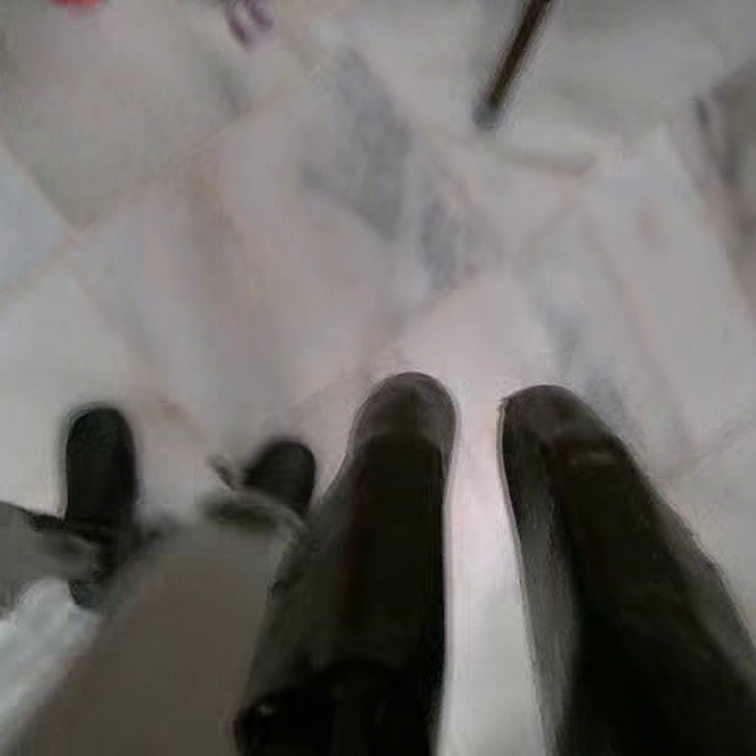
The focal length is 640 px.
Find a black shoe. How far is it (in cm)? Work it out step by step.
Position in the image: (282, 471)
Endpoints: (256, 457), (313, 486)
Size in pixels = sqrt((313 - 256)**2 + (486 - 457)**2) = 64 px
Real size ~ 6.5 cm
Distance = focal length * real size / size in pixels = 640 * 6.5 / 64 = 65.0 cm
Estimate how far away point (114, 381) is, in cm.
61.8
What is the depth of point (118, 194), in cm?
61.6
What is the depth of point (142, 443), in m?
0.621
